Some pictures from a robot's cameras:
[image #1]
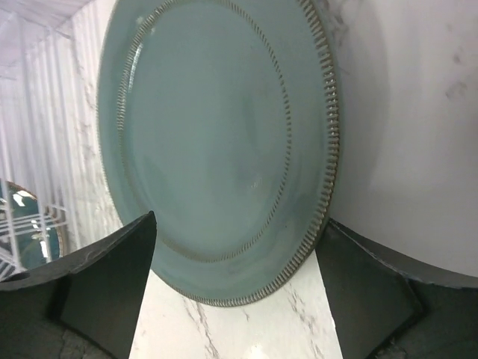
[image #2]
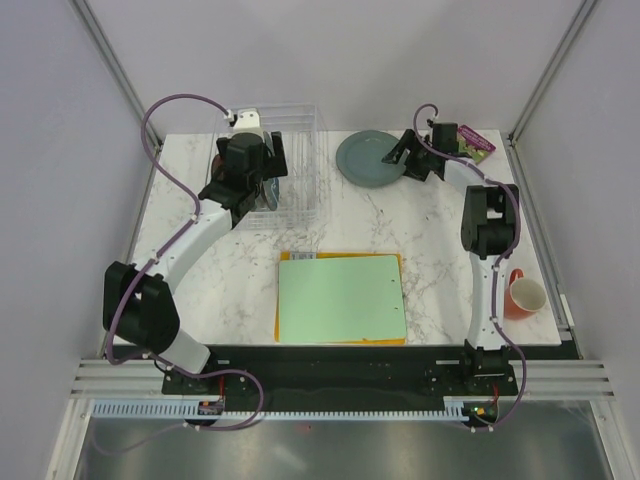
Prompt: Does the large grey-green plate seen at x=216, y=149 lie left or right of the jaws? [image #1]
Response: left

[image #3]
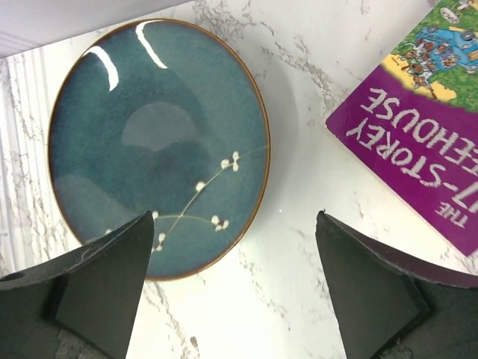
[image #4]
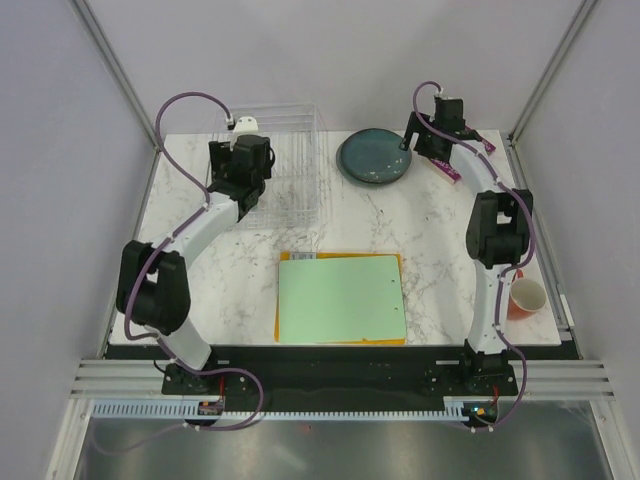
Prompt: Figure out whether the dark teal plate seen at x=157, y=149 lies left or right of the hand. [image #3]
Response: left

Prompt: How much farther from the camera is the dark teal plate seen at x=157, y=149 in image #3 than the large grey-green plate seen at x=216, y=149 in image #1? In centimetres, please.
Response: 7.8 centimeters

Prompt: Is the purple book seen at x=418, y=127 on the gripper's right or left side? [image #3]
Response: right

